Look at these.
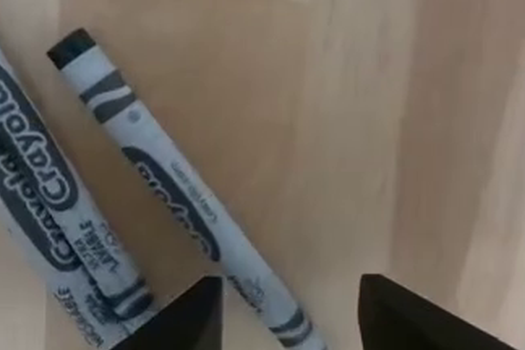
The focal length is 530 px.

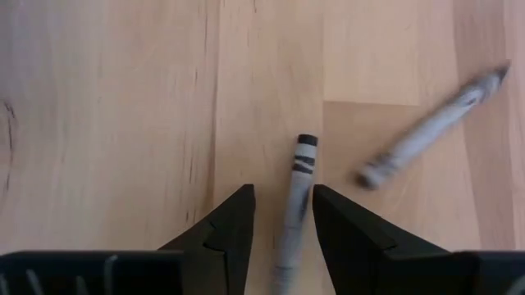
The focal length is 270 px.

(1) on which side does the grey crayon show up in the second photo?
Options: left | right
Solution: right
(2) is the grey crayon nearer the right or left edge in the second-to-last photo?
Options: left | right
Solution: left
